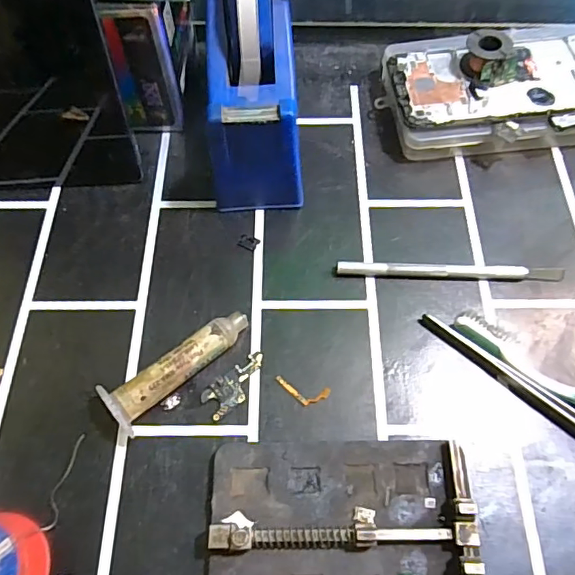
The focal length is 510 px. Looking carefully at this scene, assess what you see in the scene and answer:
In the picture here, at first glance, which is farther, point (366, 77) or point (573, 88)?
point (366, 77)

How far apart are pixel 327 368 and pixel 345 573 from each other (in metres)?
0.103

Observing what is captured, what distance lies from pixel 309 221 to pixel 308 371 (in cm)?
10.5

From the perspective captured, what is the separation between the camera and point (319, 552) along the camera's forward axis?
24.6cm

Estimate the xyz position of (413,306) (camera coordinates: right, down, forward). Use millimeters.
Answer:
(76, 11, 310)

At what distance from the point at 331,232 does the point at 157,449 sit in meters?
0.171

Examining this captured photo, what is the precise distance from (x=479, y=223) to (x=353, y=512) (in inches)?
7.89

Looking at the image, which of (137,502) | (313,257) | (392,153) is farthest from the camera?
(392,153)

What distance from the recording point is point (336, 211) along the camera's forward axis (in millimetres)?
346

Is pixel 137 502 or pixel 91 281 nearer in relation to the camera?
pixel 137 502

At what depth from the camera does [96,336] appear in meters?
0.300

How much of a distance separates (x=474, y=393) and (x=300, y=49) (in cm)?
29.8

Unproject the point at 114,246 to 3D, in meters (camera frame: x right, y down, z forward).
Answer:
(-0.112, -0.026, 0.332)

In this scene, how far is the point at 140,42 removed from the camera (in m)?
0.316

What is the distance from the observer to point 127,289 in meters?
0.316

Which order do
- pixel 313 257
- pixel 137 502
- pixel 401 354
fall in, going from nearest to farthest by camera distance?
pixel 137 502 → pixel 401 354 → pixel 313 257

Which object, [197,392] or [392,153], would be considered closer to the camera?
[197,392]

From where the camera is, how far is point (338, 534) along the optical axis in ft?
0.797

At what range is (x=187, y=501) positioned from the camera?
0.263 meters

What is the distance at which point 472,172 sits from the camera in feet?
1.178

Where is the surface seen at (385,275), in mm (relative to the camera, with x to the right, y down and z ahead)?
(61, -7, 317)

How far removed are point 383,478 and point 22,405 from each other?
0.202 metres

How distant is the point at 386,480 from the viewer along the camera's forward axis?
0.261m
